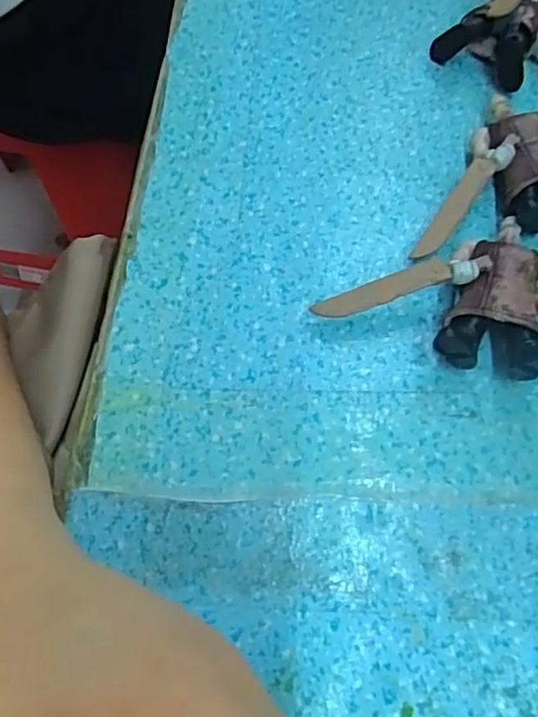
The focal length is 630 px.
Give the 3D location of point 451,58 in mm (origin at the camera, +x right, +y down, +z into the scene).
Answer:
(76, -124, 261)

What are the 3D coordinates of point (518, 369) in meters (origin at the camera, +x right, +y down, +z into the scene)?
(0.077, 0.003, 0.193)

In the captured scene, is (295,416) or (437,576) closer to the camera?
(437,576)

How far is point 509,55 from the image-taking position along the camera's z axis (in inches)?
9.96

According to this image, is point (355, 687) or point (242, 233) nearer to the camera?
point (355, 687)

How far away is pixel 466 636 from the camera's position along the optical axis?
0.563 feet

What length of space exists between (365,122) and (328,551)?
0.165 meters

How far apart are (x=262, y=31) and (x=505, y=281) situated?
153 millimetres

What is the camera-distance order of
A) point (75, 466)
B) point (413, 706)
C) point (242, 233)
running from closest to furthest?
point (413, 706) → point (75, 466) → point (242, 233)

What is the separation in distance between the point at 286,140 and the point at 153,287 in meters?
0.081

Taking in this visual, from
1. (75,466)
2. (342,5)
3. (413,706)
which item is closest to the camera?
(413,706)

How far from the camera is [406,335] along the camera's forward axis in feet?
0.691

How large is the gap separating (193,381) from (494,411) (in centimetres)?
9.7

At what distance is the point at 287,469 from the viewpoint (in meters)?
0.191

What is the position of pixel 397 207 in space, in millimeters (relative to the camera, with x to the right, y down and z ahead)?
(47, -56, 233)

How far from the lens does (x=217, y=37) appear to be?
0.876 ft

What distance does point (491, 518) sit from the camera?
0.183m

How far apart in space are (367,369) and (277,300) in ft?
0.127

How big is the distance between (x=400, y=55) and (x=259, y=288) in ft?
0.417

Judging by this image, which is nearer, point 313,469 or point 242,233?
point 313,469

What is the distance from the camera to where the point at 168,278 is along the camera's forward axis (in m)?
0.217

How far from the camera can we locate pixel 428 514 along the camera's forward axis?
0.183 m

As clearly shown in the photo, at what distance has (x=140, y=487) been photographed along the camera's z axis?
186 millimetres
